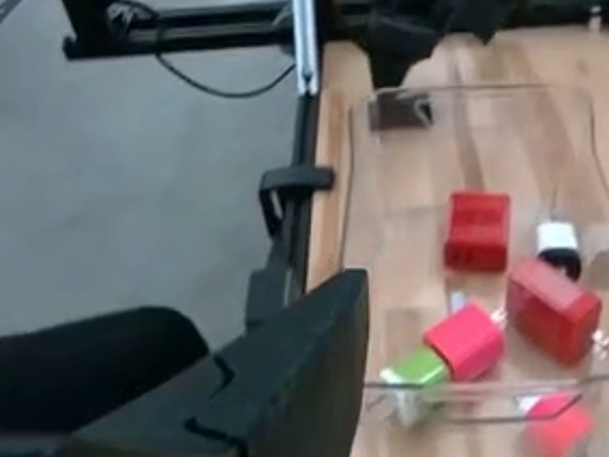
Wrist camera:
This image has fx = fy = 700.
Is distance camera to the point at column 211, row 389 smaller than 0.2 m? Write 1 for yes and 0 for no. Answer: 1
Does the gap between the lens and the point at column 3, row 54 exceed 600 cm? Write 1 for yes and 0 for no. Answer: 0
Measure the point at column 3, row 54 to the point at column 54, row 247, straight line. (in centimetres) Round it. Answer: 125 cm
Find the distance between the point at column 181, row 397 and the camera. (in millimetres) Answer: 71 mm
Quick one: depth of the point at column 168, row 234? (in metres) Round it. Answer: 1.94 m
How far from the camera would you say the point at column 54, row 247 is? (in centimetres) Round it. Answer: 198 cm
